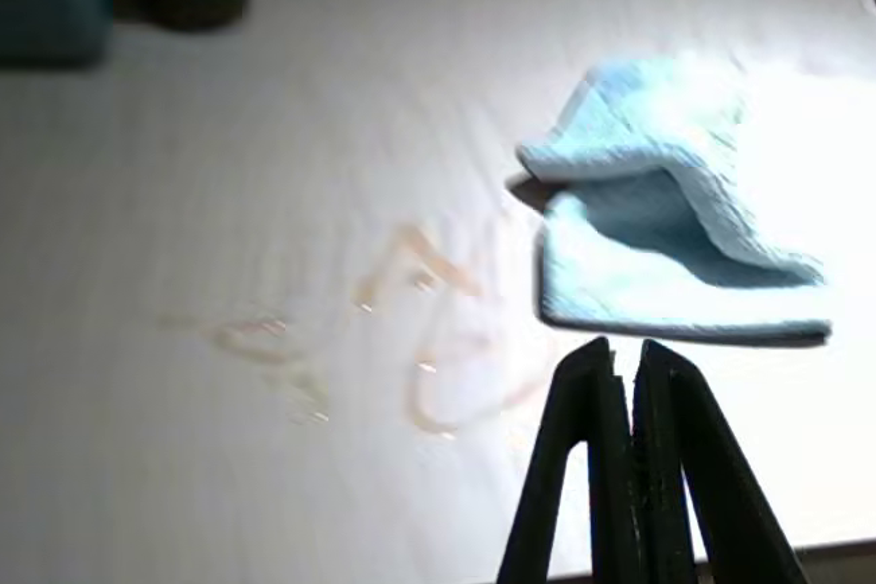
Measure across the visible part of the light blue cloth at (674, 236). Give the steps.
Actual size ≈ 14.6 cm
Opposite edges: (652, 60), (688, 338)
Size in pixels = √((688 - 652)² + (338 - 60)²) = 280 px
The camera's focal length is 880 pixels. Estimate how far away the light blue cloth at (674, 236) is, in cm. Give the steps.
Distance from the camera = focal length × actual size / size in pixels = 880 × 14.6 / 280 = 45.9 cm
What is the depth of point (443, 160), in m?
0.472
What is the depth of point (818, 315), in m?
0.433
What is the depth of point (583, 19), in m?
0.575
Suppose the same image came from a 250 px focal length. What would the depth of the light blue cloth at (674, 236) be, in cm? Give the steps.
Distance from the camera = focal length × actual size / size in pixels = 250 × 14.6 / 280 = 13.0 cm
